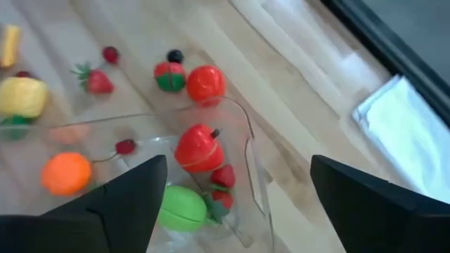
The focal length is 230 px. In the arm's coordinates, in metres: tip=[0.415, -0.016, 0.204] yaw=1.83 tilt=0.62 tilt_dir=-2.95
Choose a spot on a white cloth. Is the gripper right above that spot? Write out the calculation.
White cloth: at (401, 124)
Where the gripper would land: (224, 178)
Error right in the picture ≈ 0.275 m
Error up in the picture ≈ 0.084 m
Picture right, in the arm's axes = (cos(yaw), sin(yaw)) = (cos(1.83), sin(1.83)) = (-0.256, 0.967)
Picture up, in the arm's axes = (-sin(yaw), cos(yaw)) = (-0.967, -0.256)
Move = error right × picture right + error up × picture up = 0.275 × (-0.256, 0.967) + 0.084 × (-0.967, -0.256) = (-0.152, 0.244) m
Goal = tip + move = (0.415, -0.016) + (-0.152, 0.244) = (0.263, 0.228) m
Distance to move = √((-0.152)² + 0.244²) = 0.287 m
Lined up (within 0.02 m)? 0.287 ≥ 0.02, so no
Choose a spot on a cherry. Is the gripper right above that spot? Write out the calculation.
Cherry: at (110, 53)
Where the gripper would land: (224, 178)
Error right in the picture ≈ -0.163 m
Error up in the picture ≈ 0.172 m
Picture right, in the arm's axes = (cos(yaw), sin(yaw)) = (cos(1.83), sin(1.83)) = (-0.256, 0.967)
Picture up, in the arm's axes = (-sin(yaw), cos(yaw)) = (-0.967, -0.256)
Move = error right × picture right + error up × picture up = -0.163 × (-0.256, 0.967) + 0.172 × (-0.967, -0.256) = (-0.125, -0.202) m
Goal = tip + move = (0.415, -0.016) + (-0.125, -0.202) = (0.290, -0.218) m
Distance to move = √((-0.125)² + (-0.202)²) = 0.238 m
Lined up (within 0.02 m)? 0.238 ≥ 0.02, so no
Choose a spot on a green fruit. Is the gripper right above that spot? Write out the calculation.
Green fruit: at (183, 211)
Where the gripper would land: (224, 178)
Error right in the picture ≈ -0.047 m
Error up in the picture ≈ -0.038 m
Picture right, in the arm's axes = (cos(yaw), sin(yaw)) = (cos(1.83), sin(1.83)) = (-0.256, 0.967)
Picture up, in the arm's axes = (-sin(yaw), cos(yaw)) = (-0.967, -0.256)
Move = error right × picture right + error up × picture up = -0.047 × (-0.256, 0.967) + (-0.038) × (-0.967, -0.256) = (0.049, -0.036) m
Goal = tip + move = (0.415, -0.016) + (0.049, -0.036) = (0.464, -0.052) m
Distance to move = √(0.049² + (-0.036)²) = 0.061 m
Lined up (within 0.02 m)? 0.061 ≥ 0.02, so no
